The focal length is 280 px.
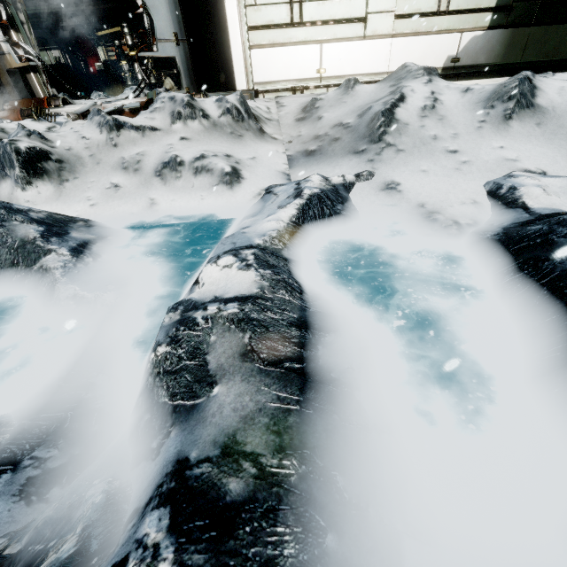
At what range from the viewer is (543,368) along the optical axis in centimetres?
168

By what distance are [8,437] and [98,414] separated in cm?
41

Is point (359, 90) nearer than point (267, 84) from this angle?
Yes

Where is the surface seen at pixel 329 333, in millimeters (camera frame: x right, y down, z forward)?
(308, 338, 1915)

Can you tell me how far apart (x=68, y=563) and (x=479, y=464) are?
1.84 meters

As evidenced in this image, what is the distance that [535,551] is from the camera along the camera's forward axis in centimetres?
119

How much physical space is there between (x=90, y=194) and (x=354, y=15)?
7.48 m

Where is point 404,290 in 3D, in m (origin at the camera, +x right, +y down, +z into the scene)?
(1.09, 0.06, 2.56)

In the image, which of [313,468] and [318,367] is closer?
[313,468]

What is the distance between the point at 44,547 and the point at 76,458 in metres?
0.38

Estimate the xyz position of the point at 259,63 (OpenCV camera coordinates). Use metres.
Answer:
(-0.63, -5.69, 7.33)

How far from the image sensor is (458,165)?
395cm

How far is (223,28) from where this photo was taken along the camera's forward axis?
701cm

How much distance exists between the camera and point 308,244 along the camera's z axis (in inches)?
119

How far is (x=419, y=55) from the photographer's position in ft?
24.4

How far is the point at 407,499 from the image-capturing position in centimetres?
131

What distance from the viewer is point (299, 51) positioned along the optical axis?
23.8ft

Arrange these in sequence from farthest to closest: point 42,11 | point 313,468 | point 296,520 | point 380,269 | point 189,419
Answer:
1. point 42,11
2. point 380,269
3. point 189,419
4. point 313,468
5. point 296,520

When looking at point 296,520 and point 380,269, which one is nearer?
point 296,520

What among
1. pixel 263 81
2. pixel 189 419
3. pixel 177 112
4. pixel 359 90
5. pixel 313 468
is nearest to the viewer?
pixel 313 468

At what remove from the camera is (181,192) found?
407cm

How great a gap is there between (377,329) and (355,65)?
8.22 metres

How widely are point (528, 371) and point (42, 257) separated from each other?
4.11m
